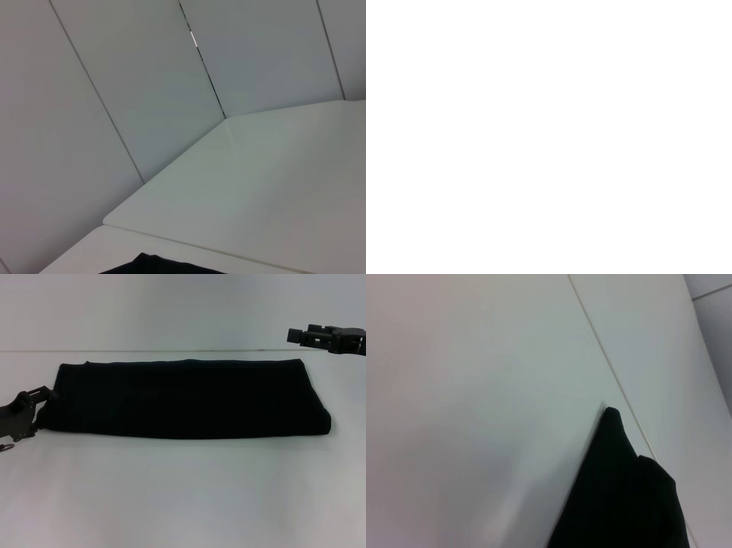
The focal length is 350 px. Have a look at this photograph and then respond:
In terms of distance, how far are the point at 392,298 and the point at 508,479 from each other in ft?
0.330

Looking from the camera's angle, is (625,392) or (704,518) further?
(704,518)

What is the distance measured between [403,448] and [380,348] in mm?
41

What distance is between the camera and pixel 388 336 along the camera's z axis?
0.144 metres

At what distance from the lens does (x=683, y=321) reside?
655 millimetres

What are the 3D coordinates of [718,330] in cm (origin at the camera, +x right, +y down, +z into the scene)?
(39.7, -19.0, 80.7)

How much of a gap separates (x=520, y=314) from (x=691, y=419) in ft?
1.305

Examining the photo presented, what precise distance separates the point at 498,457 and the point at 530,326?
0.319 ft

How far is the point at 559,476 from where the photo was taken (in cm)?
22.1

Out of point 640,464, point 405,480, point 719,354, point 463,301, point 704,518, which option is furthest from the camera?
point 719,354

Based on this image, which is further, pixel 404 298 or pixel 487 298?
pixel 487 298

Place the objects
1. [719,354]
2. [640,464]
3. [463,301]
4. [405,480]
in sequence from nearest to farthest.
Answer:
[405,480]
[463,301]
[640,464]
[719,354]

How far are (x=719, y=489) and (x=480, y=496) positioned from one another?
0.538 m

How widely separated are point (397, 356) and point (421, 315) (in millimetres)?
27

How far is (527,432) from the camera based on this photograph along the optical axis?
0.204 meters

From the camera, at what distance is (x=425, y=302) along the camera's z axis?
163 mm

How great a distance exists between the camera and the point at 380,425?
0.435 feet

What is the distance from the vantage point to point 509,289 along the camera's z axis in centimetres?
22.1

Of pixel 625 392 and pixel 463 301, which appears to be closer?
pixel 463 301

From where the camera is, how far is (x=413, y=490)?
138 millimetres

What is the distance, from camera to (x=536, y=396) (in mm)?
220

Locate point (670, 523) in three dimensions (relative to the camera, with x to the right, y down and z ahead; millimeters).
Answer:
(83, 73, 232)

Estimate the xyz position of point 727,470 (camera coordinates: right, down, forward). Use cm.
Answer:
(35.6, 11.3, 68.7)
